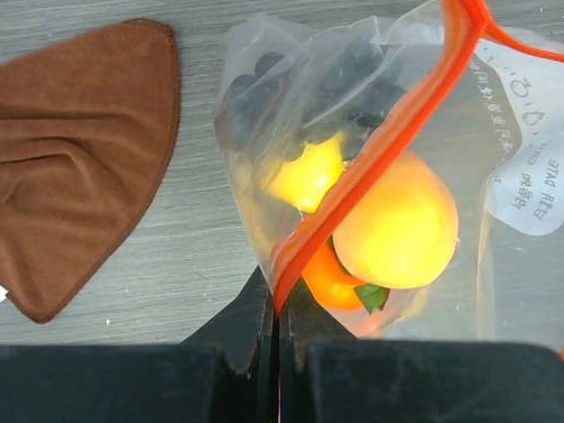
Prompt: What's the z-distance of the surface at column 246, row 277 from the camera (centimetres)? A rough figure will do.
Response: 38 centimetres

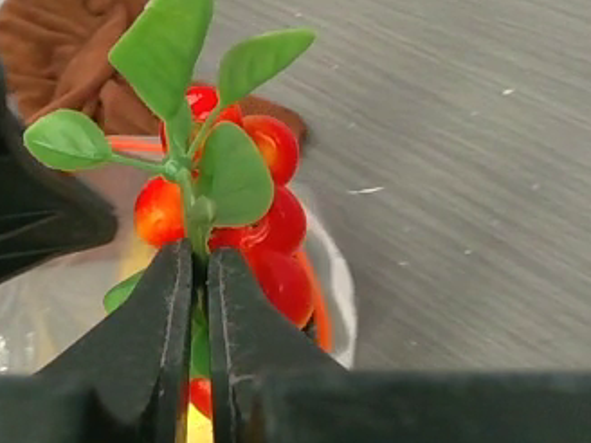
Prompt: What's the z-distance of the surface at column 71, row 20 from the camera (centimetres)? A rough figure will do.
Response: 64 centimetres

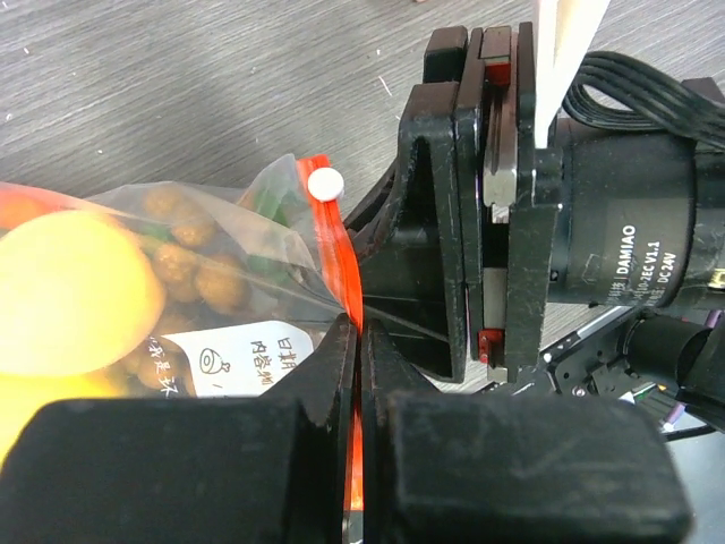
Prompt: What's the z-distance of the surface at column 233, row 75 from the camera (centimetres)? A rough figure will do.
Response: 31 centimetres

